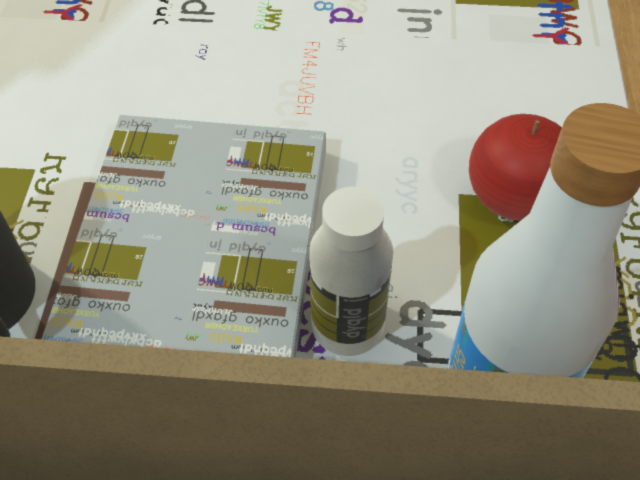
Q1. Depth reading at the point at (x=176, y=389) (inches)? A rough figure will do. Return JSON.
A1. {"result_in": 11}

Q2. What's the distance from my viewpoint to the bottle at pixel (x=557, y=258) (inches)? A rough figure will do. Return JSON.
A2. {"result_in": 11}

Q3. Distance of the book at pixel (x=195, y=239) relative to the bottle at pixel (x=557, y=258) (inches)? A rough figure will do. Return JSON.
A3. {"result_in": 10}

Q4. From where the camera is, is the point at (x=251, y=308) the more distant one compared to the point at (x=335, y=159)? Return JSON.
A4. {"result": false}

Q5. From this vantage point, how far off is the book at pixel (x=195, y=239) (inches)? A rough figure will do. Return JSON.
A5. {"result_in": 19}

